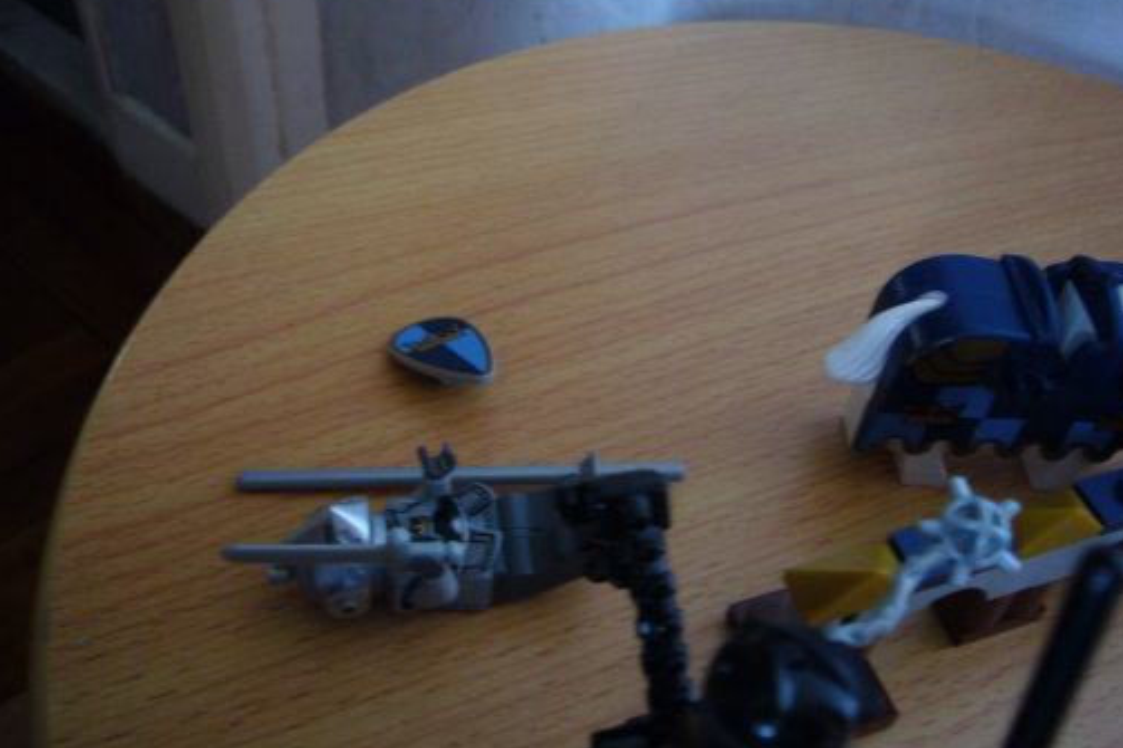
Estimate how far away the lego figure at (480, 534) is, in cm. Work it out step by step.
Opposite edges: (229, 546), (667, 525)
Real span ≈ 6.5 cm
Span in pixels = sqrt((667 - 229)^2 + (546 - 525)^2) = 439 px
Focal length ≈ 1020 px
Distance from the camera = focal length * real span / span in pixels = 1020 * 6.5 / 439 = 15.1 cm
